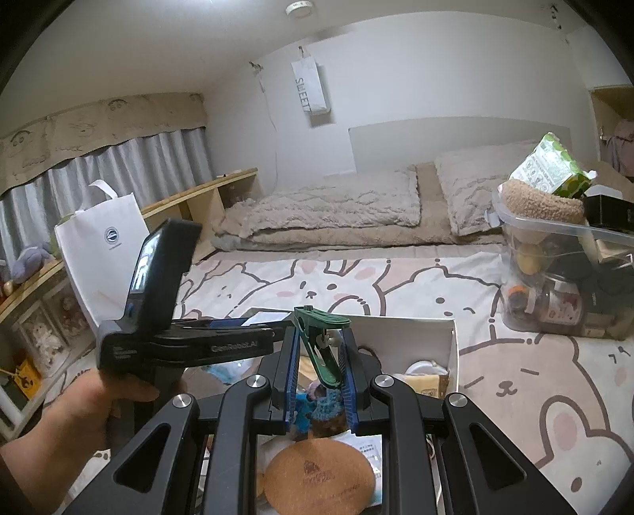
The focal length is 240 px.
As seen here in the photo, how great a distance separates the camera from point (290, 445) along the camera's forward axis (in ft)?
0.653

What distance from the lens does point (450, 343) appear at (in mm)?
260

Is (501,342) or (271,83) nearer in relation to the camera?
(501,342)

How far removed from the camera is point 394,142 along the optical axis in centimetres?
95.6

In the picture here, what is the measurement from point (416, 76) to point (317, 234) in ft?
2.798

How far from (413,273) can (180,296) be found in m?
0.698

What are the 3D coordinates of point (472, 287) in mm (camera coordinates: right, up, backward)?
(327, -31, -450)

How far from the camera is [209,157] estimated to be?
4.394 feet

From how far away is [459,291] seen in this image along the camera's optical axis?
0.450m

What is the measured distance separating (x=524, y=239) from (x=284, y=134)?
3.889 feet

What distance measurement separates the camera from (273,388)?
7.5 cm

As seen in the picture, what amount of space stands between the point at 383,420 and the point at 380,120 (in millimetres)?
1165

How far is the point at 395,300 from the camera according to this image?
48.9 centimetres

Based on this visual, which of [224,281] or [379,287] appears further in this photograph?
[224,281]

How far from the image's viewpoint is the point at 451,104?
0.764m

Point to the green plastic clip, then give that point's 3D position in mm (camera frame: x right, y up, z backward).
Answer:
[323, 349], at (2, -36, -112)

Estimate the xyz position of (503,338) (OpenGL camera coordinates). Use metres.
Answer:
(0.310, -0.111, -0.315)

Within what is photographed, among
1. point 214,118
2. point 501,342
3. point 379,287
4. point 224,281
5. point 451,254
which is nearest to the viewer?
point 501,342
